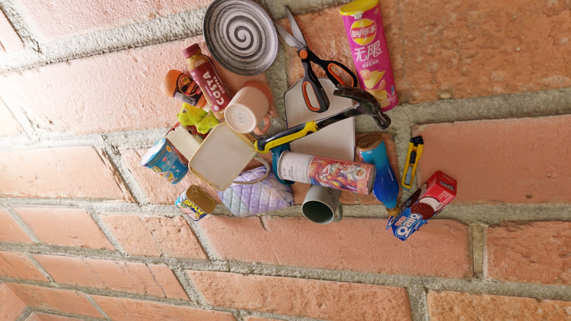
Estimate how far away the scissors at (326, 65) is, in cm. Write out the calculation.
Edge pixels: (285, 9), (357, 82)
True size across the view ≈ 20.8 cm
Size in the image = √((357 - 285)² + (82 - 9)²) = 103 px
Focal length ≈ 410 px
Depth = focal length · true size / size in the image = 410 · 20.8 / 103 = 82.8 cm
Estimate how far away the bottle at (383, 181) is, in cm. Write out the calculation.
Edge pixels: (365, 135), (396, 214)
True size across the view ≈ 20.1 cm
Size in the image = √((396 - 365)² + (214 - 135)²) = 85 px
Depth = focal length · true size / size in the image = 410 · 20.1 / 85 = 97.0 cm
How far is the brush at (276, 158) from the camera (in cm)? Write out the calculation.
Edge pixels: (282, 144), (288, 185)
True size across the view ≈ 10.4 cm
Size in the image = √((288 - 282)² + (185 - 144)²) = 41 px
Depth = focal length · true size / size in the image = 410 · 10.4 / 41 = 104.0 cm
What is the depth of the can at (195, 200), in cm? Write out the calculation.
Edge pixels: (183, 192), (208, 214)
True size across the view ≈ 10.1 cm
Size in the image = √((208 - 183)² + (214 - 192)²) = 33 px
Depth = focal length · true size / size in the image = 410 · 10.1 / 33 = 125.5 cm
